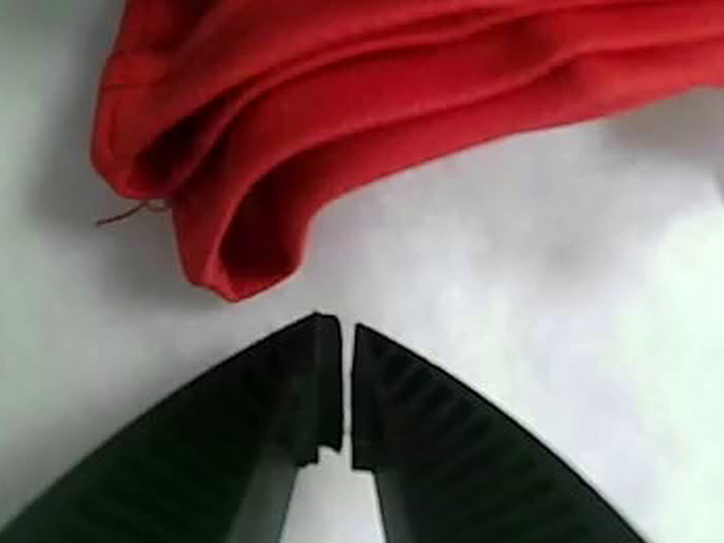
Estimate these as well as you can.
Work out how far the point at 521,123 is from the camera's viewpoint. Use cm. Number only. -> 9.5
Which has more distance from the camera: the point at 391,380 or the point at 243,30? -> point at 391,380
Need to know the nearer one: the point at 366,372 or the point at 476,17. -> point at 476,17
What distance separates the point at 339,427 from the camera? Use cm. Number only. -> 12.9
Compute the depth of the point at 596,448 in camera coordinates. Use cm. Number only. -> 13.5
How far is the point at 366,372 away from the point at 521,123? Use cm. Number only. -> 4.3
